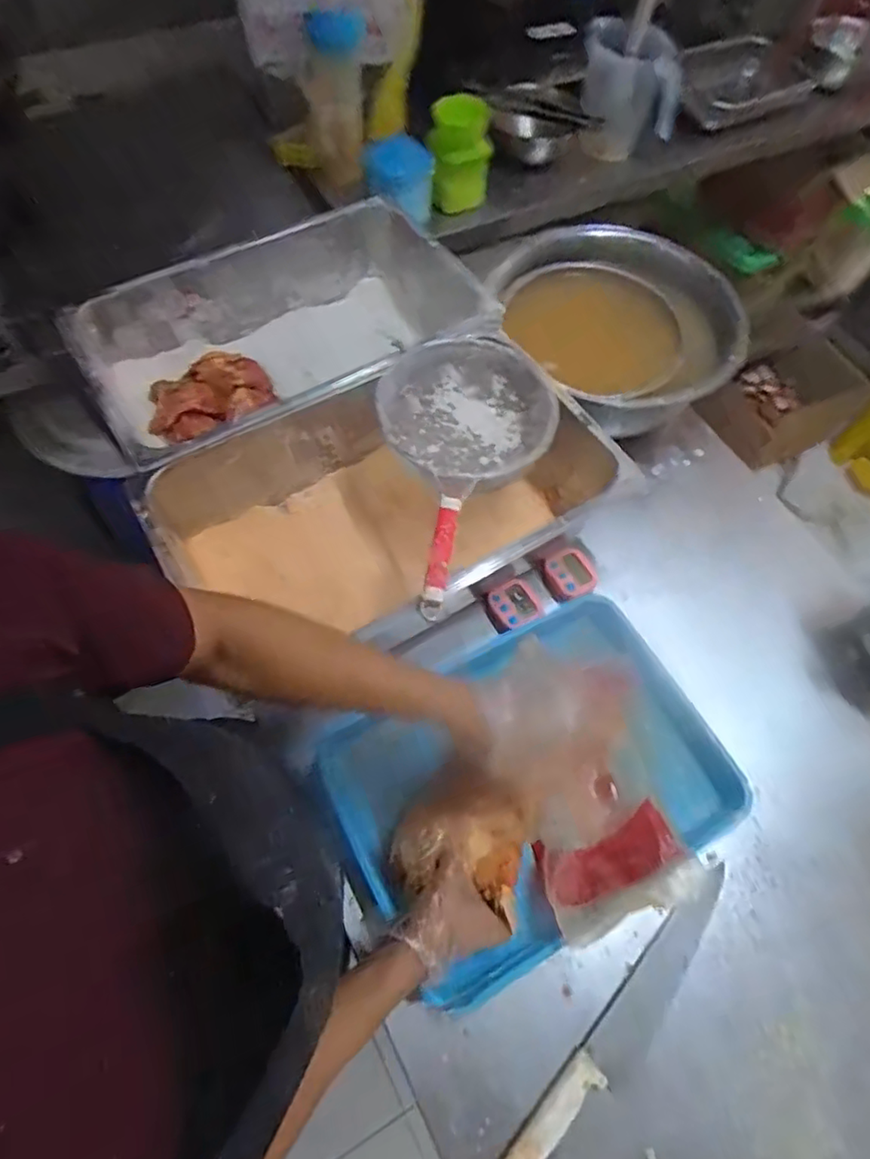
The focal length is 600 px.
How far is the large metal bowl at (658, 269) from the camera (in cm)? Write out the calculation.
Edge pixels: (544, 230), (683, 409)
Physical size: about 35.0 cm
Size in the image = sqrt((683 - 544)^2 + (409 - 230)^2) = 227 px
Depth = focal length * physical size / size in the image = 600 * 35.0 / 227 = 92.5 cm
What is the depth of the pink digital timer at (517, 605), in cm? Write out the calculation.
Edge pixels: (487, 615), (537, 593)
Physical size: about 7.1 cm
Size in the image = sqrt((537 - 487)^2 + (615 - 593)^2) = 55 px
Depth = focal length * physical size / size in the image = 600 * 7.1 / 55 = 77.5 cm
